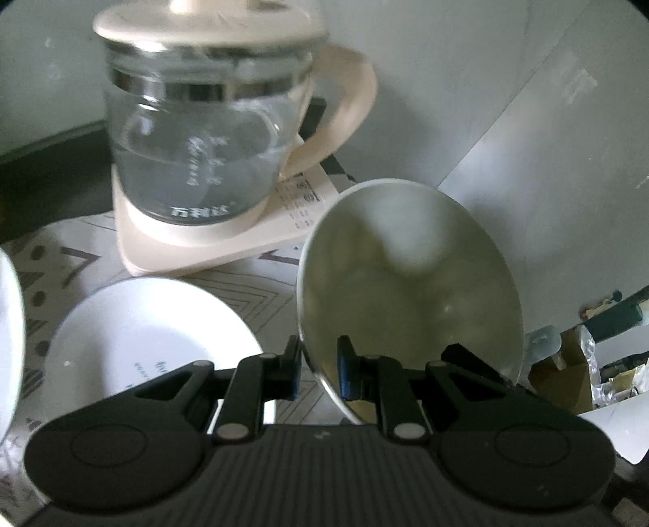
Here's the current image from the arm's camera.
**Has the white bowl seen at (410, 284) got more than 400mm of space between it and the camera? Yes or no?**
no

**depth check: the white plate seen at (150, 333) beyond the point at (112, 116)? Yes or no?**
yes

**What distance separates the patterned tablecloth seen at (81, 251) from the camera (mm)?**
217mm

